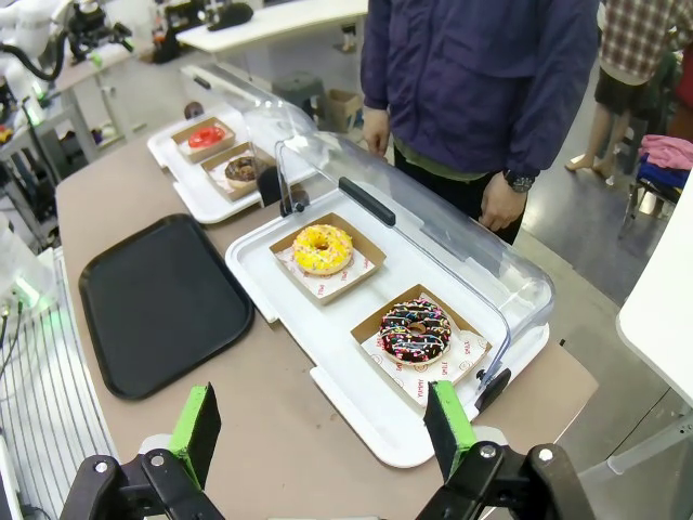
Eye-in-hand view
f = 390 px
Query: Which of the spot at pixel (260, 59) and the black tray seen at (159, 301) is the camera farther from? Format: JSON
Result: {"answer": "spot at pixel (260, 59)"}
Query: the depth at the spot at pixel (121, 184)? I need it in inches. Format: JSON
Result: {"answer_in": 33.0}
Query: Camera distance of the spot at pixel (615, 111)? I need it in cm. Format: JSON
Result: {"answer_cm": 167.8}
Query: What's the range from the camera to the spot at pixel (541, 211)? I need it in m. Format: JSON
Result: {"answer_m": 1.884}
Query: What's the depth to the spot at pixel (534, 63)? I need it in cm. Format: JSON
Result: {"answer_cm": 55.0}
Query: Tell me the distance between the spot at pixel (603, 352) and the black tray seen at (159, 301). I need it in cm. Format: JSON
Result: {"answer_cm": 154.2}
